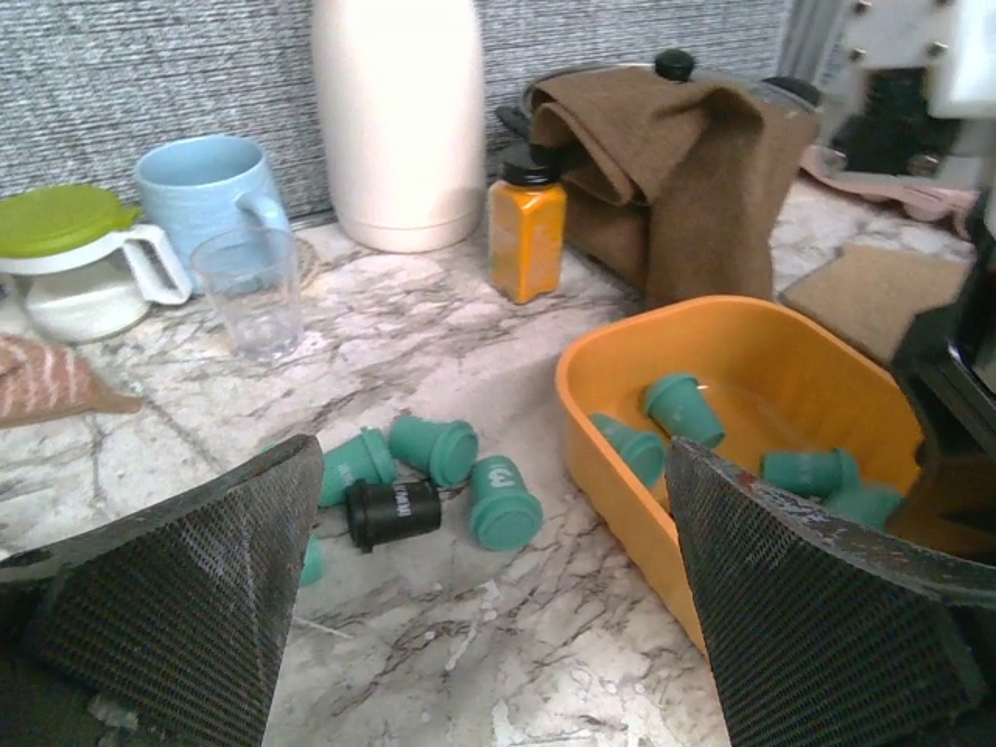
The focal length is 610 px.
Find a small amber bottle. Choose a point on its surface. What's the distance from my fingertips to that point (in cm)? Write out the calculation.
Where the fingertips would meet: at (471, 449), depth ≈ 15.0 cm
Small amber bottle: at (526, 201), depth ≈ 40.7 cm
Ahead = object depth - fingertip depth = 40.7 - 15.0 = 25.7 cm
Right of the fingertips ≈ 2.6 cm
Down from the fingertips ≈ -13.4 cm
Distance = √(ahead² + right² + down²) = √(25.7² + 2.6² + (-13.4)²) = 29.1 cm
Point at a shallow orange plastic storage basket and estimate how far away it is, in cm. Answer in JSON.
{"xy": [786, 388], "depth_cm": 36.3}
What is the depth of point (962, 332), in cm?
16.8
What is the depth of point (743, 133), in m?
0.371
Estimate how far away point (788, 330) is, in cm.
35.2
